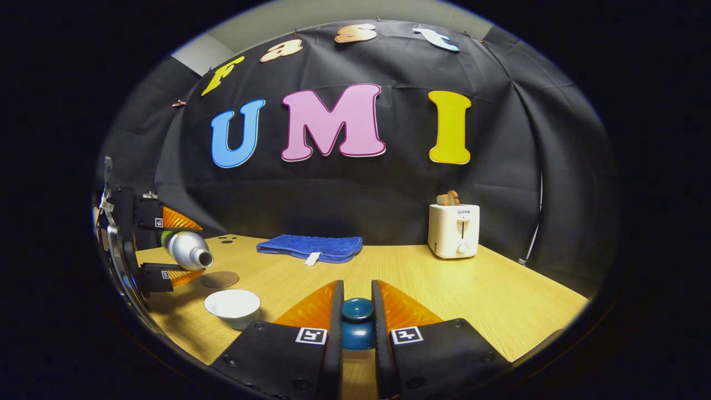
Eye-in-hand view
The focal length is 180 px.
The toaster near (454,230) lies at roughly 405 mm from the camera.
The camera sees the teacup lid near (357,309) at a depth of 96 mm.
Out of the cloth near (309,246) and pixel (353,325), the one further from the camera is the cloth near (309,246).
